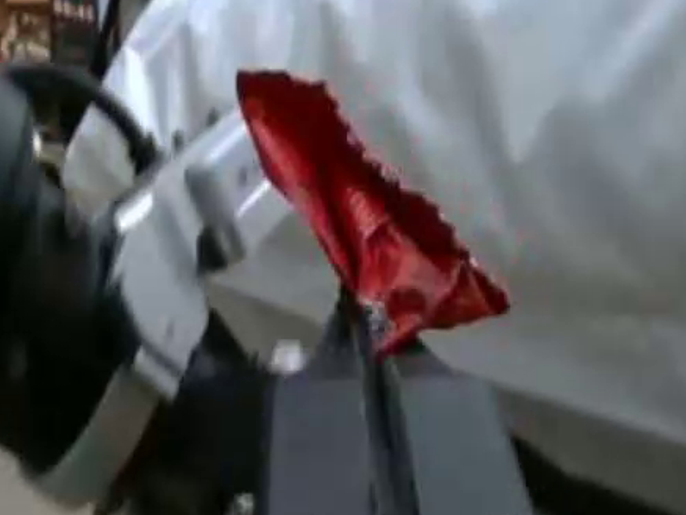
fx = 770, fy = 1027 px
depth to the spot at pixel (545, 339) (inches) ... 14.3
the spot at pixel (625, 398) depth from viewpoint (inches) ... 13.2
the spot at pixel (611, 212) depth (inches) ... 13.3
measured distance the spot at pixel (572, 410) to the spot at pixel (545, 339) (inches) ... 1.1
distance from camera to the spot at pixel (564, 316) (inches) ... 14.1
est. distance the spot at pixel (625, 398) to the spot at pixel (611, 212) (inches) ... 2.4
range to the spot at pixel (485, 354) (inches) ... 15.5
